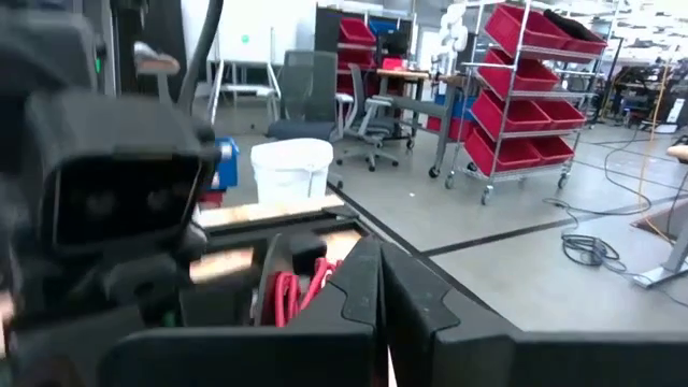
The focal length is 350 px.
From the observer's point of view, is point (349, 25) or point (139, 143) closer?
point (139, 143)

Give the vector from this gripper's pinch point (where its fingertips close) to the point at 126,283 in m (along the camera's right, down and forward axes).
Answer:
(-0.089, 0.013, 0.015)

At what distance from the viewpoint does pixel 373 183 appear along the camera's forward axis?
330.2cm

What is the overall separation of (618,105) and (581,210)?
3.74m

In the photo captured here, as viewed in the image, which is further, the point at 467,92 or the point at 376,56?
the point at 376,56

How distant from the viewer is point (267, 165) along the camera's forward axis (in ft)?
5.63

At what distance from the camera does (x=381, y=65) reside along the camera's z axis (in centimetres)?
422.0

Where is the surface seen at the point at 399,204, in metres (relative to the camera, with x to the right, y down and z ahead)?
(0.442, 0.078, 2.865)

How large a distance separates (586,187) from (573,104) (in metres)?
0.87

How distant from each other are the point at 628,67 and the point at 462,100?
385.2cm

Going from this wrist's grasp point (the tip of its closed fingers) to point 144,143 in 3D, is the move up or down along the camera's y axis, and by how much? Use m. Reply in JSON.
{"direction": "up", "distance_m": 0.035}

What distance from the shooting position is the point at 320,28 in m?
4.18

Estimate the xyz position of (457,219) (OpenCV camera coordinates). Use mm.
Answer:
(858, 188, 2668)

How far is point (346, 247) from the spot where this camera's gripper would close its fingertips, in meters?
0.54

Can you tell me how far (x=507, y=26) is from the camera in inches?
104.67

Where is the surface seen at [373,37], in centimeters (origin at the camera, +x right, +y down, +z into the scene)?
(36.8, -208.6, 457.0)

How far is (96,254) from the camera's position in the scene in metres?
0.12

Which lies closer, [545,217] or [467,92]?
[545,217]

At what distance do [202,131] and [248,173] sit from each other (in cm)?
298.5

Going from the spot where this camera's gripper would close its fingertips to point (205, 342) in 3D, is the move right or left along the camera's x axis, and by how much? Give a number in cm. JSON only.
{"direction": "left", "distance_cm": 2.4}

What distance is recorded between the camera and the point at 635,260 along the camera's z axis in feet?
7.37

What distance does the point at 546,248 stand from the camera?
2323 millimetres

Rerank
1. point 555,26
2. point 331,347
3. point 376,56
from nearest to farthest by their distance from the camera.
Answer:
point 331,347 → point 555,26 → point 376,56

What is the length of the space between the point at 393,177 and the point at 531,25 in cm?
172.5

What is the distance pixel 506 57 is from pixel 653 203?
2.04 metres

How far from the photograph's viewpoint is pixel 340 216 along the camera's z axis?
724mm

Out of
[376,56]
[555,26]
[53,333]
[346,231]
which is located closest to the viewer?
[53,333]
